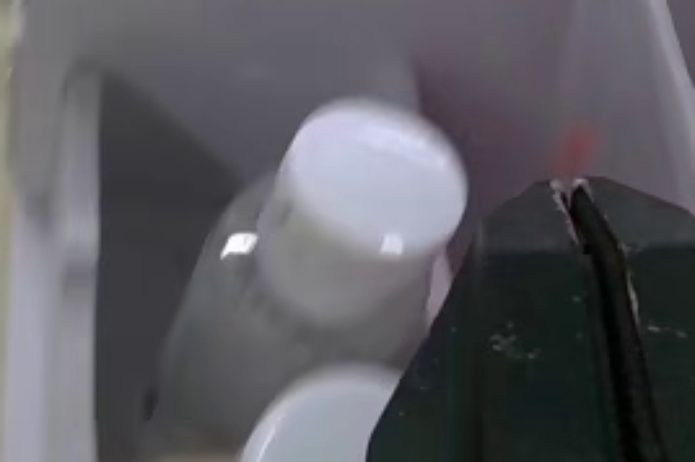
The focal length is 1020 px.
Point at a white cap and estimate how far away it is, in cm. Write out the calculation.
Location: (364, 206)
Endpoints: (308, 316), (408, 116)
Apparent size = sqrt((408 - 308)**2 + (316 - 116)**2) = 224 px
Physical size ~ 2.8 cm
Distance = focal length * physical size / apparent size = 1020 * 2.8 / 224 = 12.8 cm
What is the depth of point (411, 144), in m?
0.130
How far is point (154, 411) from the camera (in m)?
0.162
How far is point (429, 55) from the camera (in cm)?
18.7
